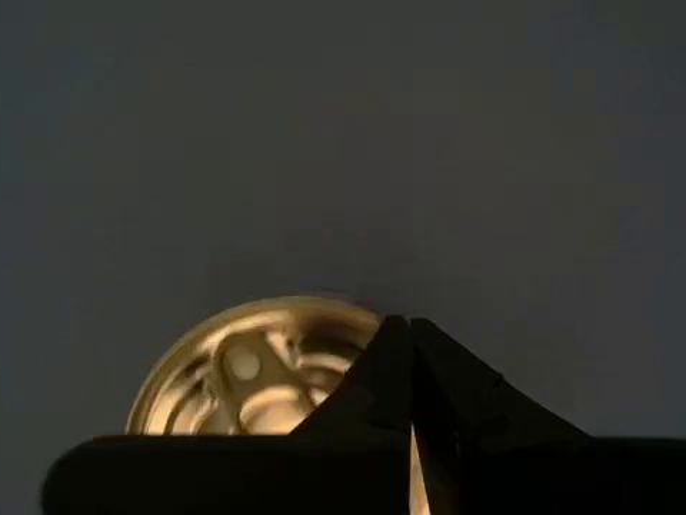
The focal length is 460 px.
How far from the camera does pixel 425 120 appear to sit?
0.15 m

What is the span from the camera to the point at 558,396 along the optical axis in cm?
16.0

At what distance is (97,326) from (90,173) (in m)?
0.05

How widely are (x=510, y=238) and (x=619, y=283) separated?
0.140ft

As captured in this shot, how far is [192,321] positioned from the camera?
0.16 m

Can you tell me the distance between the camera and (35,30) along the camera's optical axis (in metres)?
0.15

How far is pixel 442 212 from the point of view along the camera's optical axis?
6.14 inches

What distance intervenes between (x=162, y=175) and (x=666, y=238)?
17.5 cm

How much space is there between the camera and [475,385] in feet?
0.23

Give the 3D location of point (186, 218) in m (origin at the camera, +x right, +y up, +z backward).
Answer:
(-0.052, 0.013, -0.157)

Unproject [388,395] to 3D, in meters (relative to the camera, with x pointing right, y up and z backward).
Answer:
(0.007, -0.020, -0.068)

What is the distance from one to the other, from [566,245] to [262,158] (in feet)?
0.35

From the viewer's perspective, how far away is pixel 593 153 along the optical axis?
15.4 centimetres

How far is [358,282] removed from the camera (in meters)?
0.16

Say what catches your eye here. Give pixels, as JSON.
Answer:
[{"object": "gold-lidded tin", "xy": [253, 375]}]
